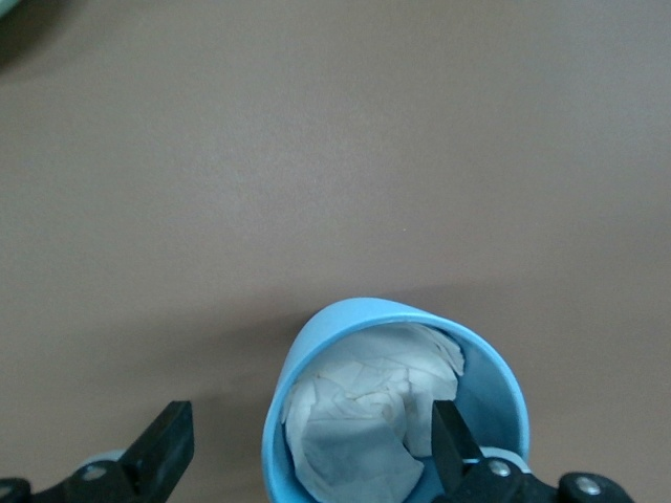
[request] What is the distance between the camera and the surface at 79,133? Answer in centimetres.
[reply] Looks like 19.7 cm.
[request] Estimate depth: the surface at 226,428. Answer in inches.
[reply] 8.3 in or so.
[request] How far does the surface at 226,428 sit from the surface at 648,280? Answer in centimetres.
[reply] It's about 25.1 cm.
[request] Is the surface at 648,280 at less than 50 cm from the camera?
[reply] Yes
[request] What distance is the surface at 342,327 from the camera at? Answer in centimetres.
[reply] Somewhere near 14.1 cm.
